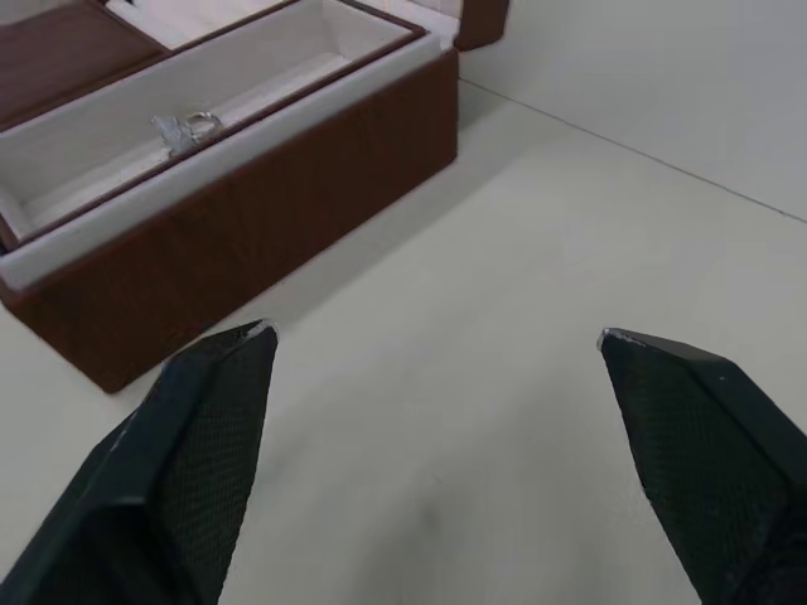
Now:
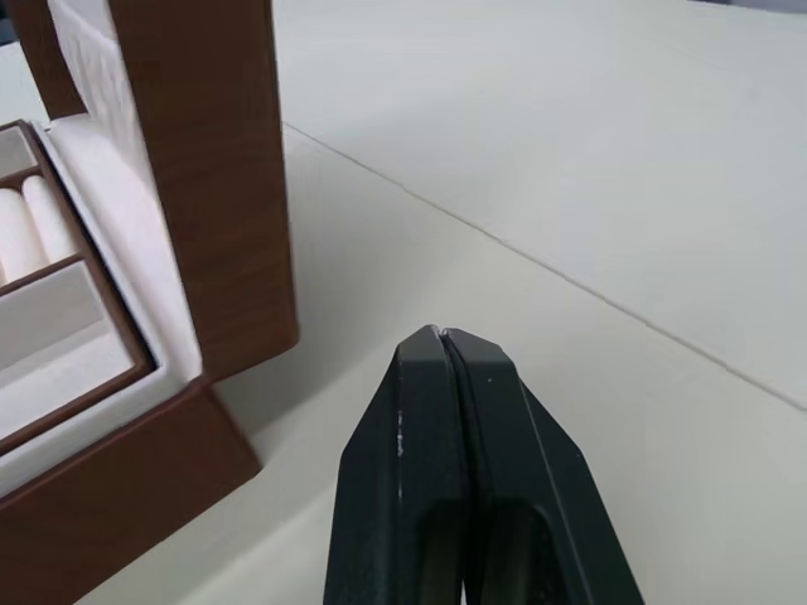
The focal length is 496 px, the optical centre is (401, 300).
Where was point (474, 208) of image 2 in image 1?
hidden
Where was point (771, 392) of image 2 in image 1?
[705, 178]
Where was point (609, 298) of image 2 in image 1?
[577, 122]
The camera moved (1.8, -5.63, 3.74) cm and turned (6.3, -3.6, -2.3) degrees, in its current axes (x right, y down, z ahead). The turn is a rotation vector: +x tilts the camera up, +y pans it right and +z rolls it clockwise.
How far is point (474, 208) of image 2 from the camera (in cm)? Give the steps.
Same point in image 1: hidden, so can't triangulate
Depth ≈ 25.3 cm
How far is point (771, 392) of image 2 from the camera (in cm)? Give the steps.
Same point in image 1: (705, 178)
Lens distortion: small
Corrected for the turn = (705, 178) rotated by (-6.3, 3.6, 2.3) degrees = (747, 244)
Parallax in y = 244 − 392 = -148 px
Pixels from centre = 244 − 300 = -56 px
Depth = (focal length × move down − pixels from centre × move ahead) / parallax = (496 × (-5.63) − (-56) × 3.74) / (-148) = (-2792.48 − (-209.44)) / (-148) = -2583.04 / (-148) = 17.5 cm
